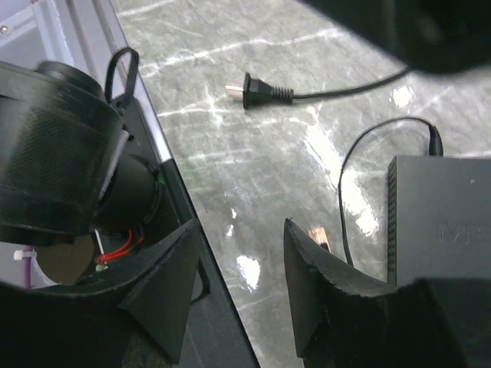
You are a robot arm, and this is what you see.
Measured sideways from the fingers, the position of the plug near (255,92) is 0.7 centimetres right.
To be level with the plug near (255,92), the gripper must still advance 12.7 centimetres.
